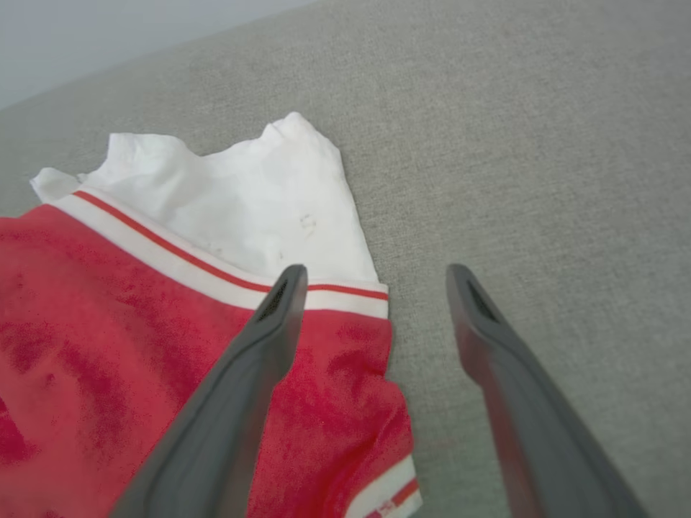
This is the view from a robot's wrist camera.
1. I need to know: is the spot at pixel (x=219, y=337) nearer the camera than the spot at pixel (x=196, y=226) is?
Yes
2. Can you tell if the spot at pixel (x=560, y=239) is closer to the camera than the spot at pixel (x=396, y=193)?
Yes
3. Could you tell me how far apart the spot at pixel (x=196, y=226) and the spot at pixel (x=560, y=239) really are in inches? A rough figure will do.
7 in
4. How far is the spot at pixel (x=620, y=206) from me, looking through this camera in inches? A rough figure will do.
6 in
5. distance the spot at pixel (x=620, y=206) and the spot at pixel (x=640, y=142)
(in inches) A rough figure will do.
2 in
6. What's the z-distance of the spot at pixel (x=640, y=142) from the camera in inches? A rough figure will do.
7 in
